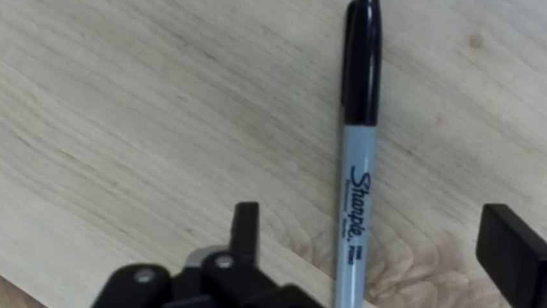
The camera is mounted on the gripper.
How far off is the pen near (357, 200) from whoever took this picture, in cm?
17.9 cm

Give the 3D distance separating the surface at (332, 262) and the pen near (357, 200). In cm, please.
3.1 cm

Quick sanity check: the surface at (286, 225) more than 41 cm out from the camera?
no

